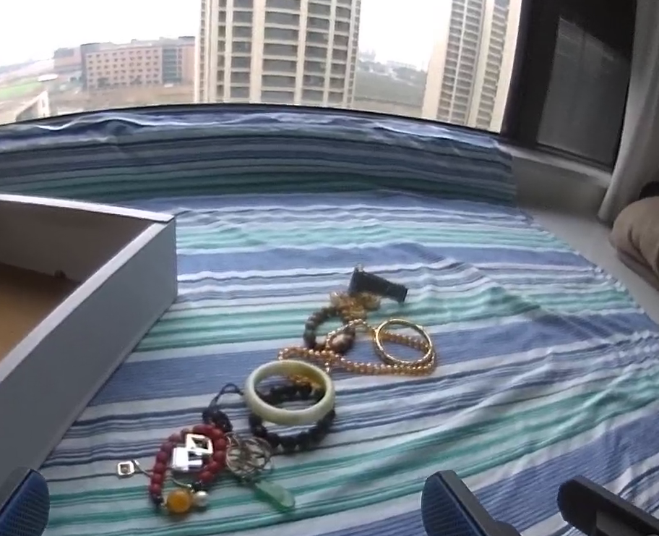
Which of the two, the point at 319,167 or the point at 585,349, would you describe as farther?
the point at 319,167

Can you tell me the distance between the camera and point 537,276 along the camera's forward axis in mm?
711

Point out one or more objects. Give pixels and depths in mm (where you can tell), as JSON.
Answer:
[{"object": "red bead bracelet", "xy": [181, 453]}, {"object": "smooth pale jade bangle", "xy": [290, 393]}, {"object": "green drop pendant", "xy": [279, 495], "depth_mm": 294}, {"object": "gold bead necklace", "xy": [389, 359]}, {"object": "long rectangular white box", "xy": [63, 343], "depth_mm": 285}, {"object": "black bead bracelet", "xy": [296, 440]}]

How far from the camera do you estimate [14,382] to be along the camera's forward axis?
23.2 centimetres

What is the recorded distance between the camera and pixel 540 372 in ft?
1.582

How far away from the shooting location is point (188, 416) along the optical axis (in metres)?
0.347

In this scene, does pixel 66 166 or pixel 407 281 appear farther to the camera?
pixel 66 166

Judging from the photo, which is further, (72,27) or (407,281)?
(72,27)

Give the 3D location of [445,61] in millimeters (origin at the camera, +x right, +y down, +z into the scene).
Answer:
(325, -546, 1065)

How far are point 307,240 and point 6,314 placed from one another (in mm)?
426

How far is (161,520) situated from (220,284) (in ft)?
1.022

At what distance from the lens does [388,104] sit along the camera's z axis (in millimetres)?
1058

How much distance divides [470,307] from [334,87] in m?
0.647

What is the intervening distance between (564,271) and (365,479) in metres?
0.624

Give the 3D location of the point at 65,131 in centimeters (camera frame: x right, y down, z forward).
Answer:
(-44.9, -26.5, 67.2)

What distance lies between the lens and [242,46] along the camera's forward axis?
2.877 feet

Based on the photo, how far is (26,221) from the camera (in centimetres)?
45.9

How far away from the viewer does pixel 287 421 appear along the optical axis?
0.340 m
